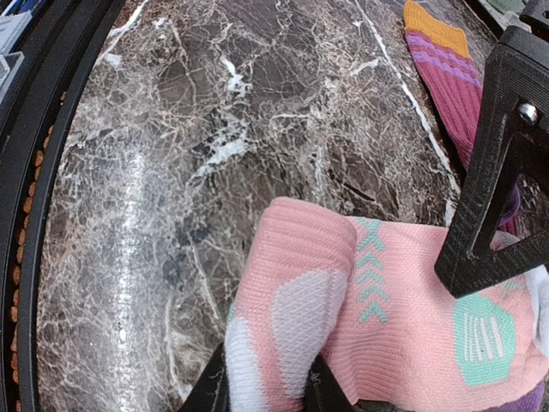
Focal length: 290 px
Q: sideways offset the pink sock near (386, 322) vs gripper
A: 4.2cm to the right or so.
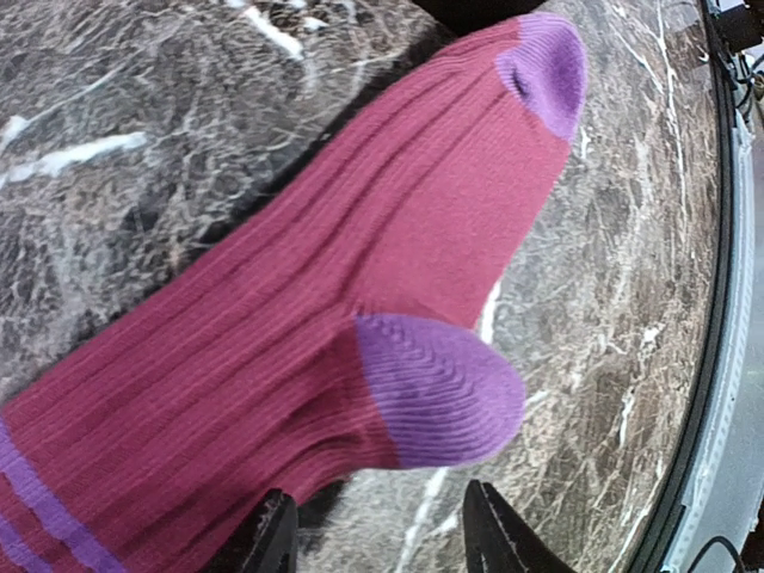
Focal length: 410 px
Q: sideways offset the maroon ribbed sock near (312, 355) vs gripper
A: 1.8cm to the left or so.
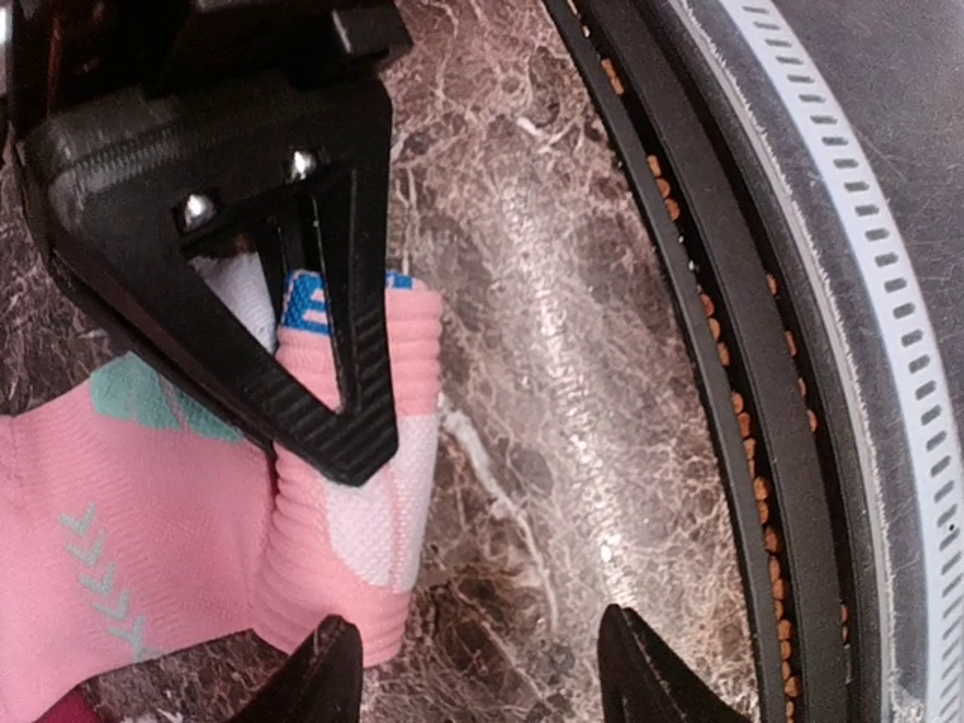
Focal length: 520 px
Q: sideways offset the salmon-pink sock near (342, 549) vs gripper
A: 3.1cm to the left or so.
